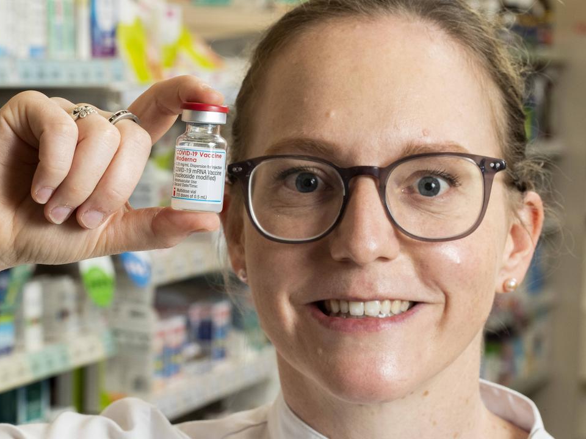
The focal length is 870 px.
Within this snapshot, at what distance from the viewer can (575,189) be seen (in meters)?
4.93

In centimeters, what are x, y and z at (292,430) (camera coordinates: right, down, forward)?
(0, 34, 140)

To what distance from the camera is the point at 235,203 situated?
57.3 inches

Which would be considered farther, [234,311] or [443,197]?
[234,311]

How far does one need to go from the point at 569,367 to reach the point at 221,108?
177 inches

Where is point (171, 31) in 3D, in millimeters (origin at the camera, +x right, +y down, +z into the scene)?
(-398, -618, 2873)

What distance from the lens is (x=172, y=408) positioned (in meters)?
2.76

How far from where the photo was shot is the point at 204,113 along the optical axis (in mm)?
1091

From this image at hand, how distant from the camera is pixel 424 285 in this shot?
1.24 m

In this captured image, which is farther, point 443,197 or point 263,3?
point 263,3

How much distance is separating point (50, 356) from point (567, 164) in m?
3.47

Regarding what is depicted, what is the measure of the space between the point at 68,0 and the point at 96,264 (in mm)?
718

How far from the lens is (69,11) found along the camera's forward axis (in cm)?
236

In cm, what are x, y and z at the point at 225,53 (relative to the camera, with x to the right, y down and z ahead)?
(-29, -71, 373)

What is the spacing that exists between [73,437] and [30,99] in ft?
1.84

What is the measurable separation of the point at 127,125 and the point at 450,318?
530 millimetres

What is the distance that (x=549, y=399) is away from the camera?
5.21 metres

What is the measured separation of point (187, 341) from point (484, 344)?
230 cm

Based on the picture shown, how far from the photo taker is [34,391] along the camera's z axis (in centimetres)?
255

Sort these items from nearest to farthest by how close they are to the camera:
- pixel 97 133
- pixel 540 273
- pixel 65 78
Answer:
pixel 97 133 < pixel 65 78 < pixel 540 273

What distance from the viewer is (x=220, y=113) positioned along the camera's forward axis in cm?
110

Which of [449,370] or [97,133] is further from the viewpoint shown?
[449,370]

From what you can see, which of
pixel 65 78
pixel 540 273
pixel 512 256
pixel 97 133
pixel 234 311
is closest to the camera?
pixel 97 133
